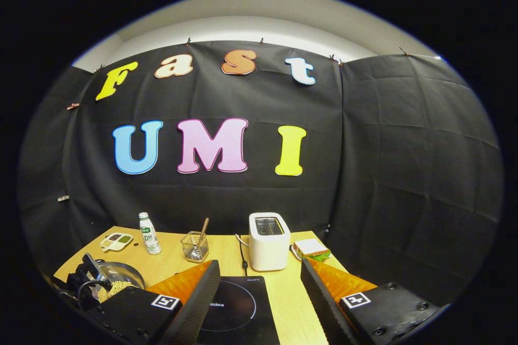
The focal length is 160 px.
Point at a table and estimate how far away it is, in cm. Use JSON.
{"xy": [284, 298], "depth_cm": 37.0}
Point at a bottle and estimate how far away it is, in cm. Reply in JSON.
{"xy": [149, 234], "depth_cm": 53.0}
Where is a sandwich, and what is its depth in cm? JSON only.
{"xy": [311, 248], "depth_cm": 56.6}
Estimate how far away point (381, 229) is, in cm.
71.4
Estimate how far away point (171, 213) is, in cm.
84.5
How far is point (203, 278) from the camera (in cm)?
10.2
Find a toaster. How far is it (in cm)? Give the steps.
Pixel: (268, 241)
Edges: (248, 241), (290, 241)
Span in the image = 290 - 248 = 42 px
Physical span ~ 13.0 cm
Distance from the camera = focal length * physical span / span in the image = 160 * 13.0 / 42 = 49.5 cm
